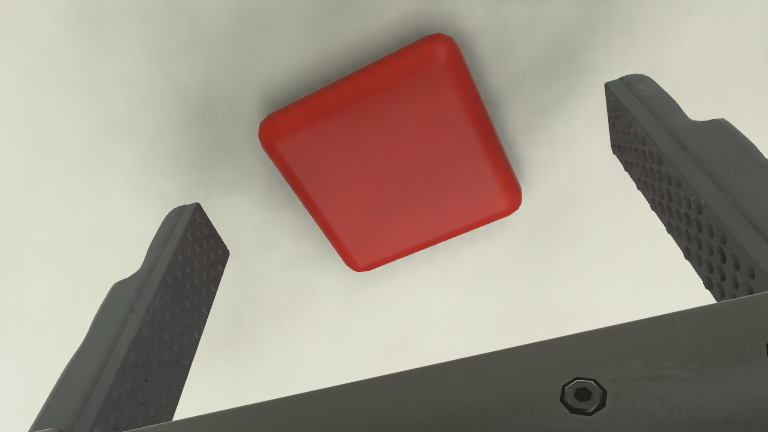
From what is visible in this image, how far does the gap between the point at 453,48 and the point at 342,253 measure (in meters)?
0.076

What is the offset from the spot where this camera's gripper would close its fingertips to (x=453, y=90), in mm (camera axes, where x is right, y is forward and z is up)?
(15, 1, 23)

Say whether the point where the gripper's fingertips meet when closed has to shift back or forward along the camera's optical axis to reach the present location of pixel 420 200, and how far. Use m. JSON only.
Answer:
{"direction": "forward", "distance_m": 0.021}

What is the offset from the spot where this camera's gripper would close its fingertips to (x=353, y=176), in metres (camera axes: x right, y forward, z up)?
(-0.013, 0.016, 0.001)

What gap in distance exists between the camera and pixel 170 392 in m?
0.124

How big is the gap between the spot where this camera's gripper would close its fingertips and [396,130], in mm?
15

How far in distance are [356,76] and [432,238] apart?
0.058 meters

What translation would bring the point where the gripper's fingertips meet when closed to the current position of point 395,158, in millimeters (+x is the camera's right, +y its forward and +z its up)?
(-1, 13, 6)

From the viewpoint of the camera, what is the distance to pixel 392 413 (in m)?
0.066

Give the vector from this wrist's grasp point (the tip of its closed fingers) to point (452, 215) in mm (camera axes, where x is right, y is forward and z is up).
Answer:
(18, 25, -11)

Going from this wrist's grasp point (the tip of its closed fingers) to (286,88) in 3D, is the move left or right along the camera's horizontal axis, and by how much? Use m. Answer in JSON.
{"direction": "left", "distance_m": 0.033}

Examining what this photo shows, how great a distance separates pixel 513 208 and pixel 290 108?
0.247 feet

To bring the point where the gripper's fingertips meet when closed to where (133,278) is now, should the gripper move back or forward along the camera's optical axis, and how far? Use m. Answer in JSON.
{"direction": "back", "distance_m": 0.020}

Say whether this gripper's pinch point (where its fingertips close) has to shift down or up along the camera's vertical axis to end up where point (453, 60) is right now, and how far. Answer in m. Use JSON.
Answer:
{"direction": "up", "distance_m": 0.031}

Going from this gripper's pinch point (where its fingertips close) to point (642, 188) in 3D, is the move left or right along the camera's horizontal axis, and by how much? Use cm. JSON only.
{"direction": "right", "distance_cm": 5.4}

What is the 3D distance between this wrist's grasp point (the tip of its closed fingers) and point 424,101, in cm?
2.2

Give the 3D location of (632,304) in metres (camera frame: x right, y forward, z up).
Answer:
(0.097, 0.221, -0.035)

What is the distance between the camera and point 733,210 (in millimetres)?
92

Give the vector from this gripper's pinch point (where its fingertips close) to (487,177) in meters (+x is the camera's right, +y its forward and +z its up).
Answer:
(0.027, 0.017, 0.001)

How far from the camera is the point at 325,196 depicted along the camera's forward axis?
174mm
